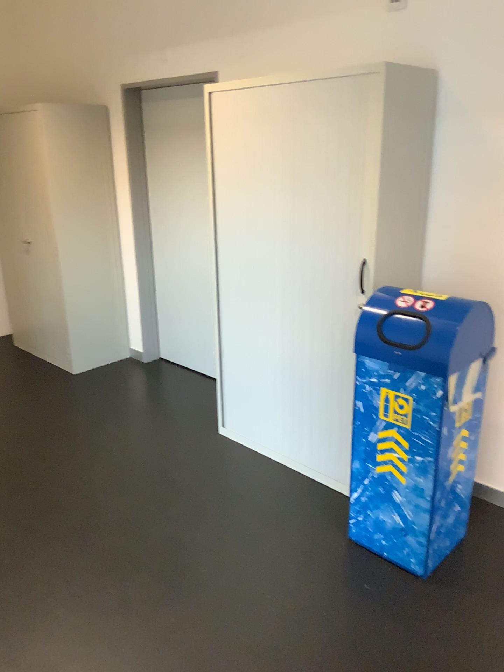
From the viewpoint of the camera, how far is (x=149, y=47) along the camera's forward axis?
360cm

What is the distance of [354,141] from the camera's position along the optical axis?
7.38ft

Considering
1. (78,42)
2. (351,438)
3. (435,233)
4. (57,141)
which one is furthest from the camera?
(78,42)

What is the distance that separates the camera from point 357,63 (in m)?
2.55

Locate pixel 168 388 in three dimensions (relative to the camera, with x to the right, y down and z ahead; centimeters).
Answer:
(-59, 42, 394)

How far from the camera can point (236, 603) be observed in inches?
80.7

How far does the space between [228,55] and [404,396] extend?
7.24 ft

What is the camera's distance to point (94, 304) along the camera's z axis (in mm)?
4215

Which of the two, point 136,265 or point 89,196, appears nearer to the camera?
point 89,196

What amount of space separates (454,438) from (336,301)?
795 mm

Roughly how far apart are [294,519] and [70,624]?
102cm

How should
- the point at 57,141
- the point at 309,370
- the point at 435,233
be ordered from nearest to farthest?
the point at 435,233 < the point at 309,370 < the point at 57,141

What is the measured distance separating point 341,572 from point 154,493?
3.24ft

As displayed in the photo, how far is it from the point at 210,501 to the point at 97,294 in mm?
2125

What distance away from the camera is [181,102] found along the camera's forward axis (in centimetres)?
369

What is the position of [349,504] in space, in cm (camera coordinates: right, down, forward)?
(42, 75, 240)

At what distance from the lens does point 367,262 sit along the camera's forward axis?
2.31m

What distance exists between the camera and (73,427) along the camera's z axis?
337 cm

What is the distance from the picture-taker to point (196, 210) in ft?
12.5

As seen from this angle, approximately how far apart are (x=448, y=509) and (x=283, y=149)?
5.42ft

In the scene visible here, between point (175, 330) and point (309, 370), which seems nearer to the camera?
point (309, 370)

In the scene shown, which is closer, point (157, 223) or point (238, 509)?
point (238, 509)

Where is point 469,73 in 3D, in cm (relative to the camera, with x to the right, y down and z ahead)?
(90, -105, 230)
